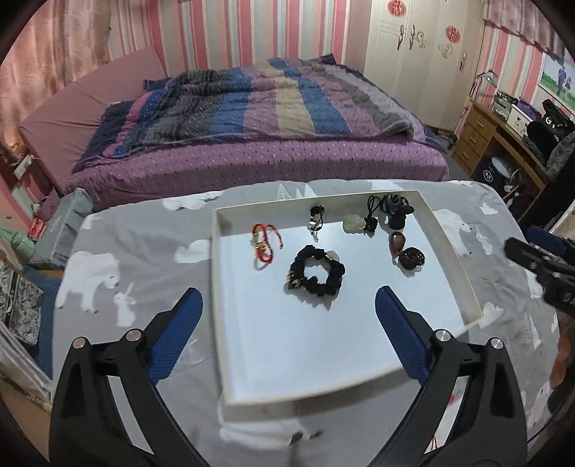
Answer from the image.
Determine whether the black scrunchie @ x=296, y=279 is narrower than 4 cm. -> No.
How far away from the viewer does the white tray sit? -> 21.9 cm.
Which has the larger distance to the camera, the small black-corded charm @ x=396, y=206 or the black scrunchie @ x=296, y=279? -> The small black-corded charm.
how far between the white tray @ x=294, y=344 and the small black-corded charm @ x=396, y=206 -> 23.5 cm.
